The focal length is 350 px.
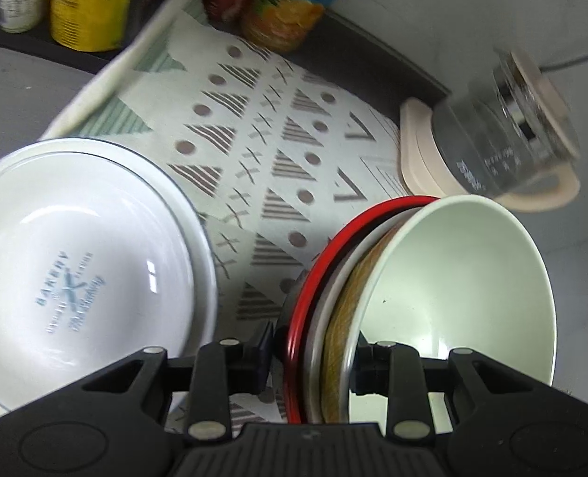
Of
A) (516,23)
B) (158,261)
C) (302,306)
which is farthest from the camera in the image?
(516,23)

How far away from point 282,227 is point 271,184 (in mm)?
41

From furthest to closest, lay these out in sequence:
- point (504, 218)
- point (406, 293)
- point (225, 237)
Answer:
point (225, 237) → point (406, 293) → point (504, 218)

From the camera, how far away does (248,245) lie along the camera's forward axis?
0.934 ft

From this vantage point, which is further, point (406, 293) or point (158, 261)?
point (158, 261)

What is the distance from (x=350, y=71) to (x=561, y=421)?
44.2cm

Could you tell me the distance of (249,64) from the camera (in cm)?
34.5

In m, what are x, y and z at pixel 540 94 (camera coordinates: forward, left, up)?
(0.267, -0.247, 0.148)

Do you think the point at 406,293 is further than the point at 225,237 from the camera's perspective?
No

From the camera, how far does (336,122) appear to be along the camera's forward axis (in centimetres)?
37.6

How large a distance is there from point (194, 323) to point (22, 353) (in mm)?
130

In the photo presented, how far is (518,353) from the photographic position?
168mm

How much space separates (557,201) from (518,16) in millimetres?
253

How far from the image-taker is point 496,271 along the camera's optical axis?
0.573 feet

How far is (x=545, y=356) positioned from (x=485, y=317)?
0.153ft

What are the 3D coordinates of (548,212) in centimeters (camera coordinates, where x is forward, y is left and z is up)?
(69.5, -62.6, 6.7)

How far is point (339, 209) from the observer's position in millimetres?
343

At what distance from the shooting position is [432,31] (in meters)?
0.379

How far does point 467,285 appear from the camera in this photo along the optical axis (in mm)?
189

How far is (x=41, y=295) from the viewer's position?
19.3 cm

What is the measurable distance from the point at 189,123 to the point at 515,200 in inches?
16.57

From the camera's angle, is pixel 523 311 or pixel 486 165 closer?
pixel 523 311

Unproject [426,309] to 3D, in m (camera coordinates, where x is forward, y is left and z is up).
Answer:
(0.201, -0.081, -0.043)
